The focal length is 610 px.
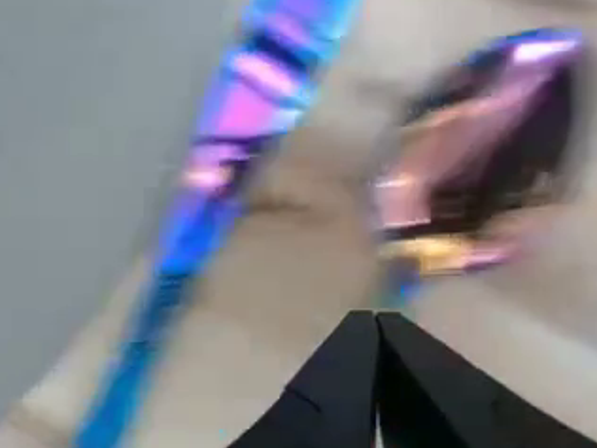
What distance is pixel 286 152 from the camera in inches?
6.22

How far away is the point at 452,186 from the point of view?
15.9 cm

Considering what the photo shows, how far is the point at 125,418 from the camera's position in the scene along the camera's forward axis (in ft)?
0.534

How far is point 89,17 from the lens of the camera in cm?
15.4

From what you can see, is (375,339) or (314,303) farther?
(314,303)

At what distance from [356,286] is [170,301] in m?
0.049

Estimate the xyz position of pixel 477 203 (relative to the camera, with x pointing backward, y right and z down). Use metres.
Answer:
(-0.159, 0.047, -0.005)

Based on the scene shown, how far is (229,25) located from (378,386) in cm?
10.8

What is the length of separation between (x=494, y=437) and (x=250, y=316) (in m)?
0.105

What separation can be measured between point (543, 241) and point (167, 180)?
10.0 centimetres

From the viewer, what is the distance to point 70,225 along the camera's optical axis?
158 millimetres

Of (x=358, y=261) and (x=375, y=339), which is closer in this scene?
(x=375, y=339)

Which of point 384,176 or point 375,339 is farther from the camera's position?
point 384,176

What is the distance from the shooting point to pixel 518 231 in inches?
6.31

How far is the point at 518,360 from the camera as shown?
0.163 metres

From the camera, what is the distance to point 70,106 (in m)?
0.156

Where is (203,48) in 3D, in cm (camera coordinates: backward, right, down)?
(-15.5, -2.4, -4.4)

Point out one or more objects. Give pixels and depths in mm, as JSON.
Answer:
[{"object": "spoon", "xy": [478, 150], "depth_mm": 158}, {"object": "knife", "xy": [240, 123], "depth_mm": 157}]
